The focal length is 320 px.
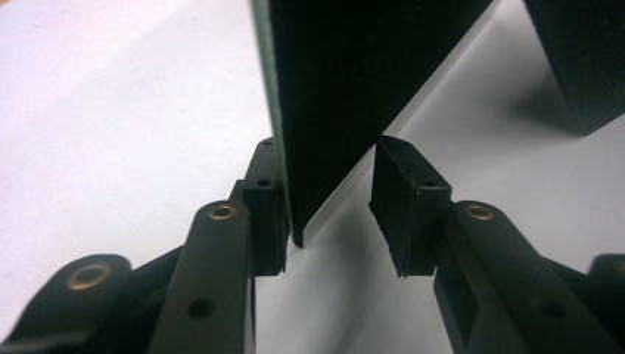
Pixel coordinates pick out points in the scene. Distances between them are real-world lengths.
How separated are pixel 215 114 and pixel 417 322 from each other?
126 millimetres

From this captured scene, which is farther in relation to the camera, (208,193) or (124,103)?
(124,103)

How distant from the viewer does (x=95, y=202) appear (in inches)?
5.50

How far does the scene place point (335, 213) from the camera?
123mm

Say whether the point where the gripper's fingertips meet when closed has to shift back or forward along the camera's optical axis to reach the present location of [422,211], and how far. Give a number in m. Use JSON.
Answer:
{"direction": "back", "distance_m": 0.028}

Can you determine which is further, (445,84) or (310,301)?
(445,84)

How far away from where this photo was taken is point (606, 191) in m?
0.114

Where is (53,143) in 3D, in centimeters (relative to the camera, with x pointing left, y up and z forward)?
(13.2, 1.7, 16.2)

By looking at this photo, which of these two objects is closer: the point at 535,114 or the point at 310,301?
the point at 310,301

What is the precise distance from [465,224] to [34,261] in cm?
15.9

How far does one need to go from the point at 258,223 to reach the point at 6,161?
6.36 inches

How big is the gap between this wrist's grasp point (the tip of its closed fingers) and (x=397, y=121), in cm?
5.0

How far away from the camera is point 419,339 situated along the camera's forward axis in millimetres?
98

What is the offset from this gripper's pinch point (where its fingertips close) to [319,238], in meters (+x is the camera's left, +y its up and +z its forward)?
(0.002, -0.027, 0.011)

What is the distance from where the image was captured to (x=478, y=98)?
0.466 ft

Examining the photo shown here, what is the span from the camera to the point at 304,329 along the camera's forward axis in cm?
10.3

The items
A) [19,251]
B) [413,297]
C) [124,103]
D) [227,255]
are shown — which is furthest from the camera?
[124,103]

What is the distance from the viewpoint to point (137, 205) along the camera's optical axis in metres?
0.136

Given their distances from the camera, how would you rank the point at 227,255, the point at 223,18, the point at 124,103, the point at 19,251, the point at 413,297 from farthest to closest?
the point at 223,18 → the point at 124,103 → the point at 19,251 → the point at 413,297 → the point at 227,255

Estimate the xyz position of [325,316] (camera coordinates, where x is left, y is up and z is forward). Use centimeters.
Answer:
(-0.4, -4.6, 10.5)

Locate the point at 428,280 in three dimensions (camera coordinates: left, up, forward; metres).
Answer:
(-0.038, -0.034, 0.106)

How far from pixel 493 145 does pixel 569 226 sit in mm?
39

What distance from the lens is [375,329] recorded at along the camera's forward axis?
0.331ft

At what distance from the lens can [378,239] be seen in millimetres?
115

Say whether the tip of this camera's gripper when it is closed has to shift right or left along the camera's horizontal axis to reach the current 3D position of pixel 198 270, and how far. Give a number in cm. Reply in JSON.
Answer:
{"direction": "left", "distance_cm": 2.5}

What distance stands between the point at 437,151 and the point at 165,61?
15.7 centimetres

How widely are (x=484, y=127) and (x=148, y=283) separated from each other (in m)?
0.133
